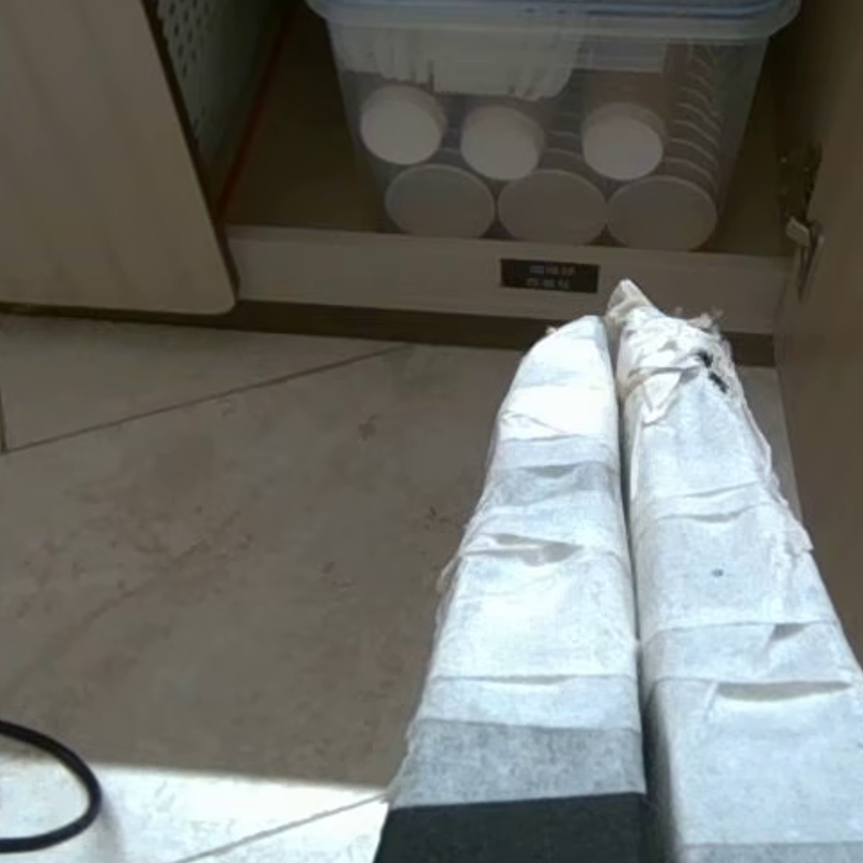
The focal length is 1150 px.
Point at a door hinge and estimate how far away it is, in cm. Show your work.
Pixel: (796, 166)
Opposite edges: (799, 149), (803, 298)
Apparent size = √((803 - 799)² + (298 - 149)²) = 149 px
Actual size ≈ 10.4 cm
Distance = focal length × actual size / apparent size = 1150 × 10.4 / 149 = 80.3 cm
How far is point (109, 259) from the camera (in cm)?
83.5
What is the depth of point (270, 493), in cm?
84.9
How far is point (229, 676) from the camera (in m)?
0.77
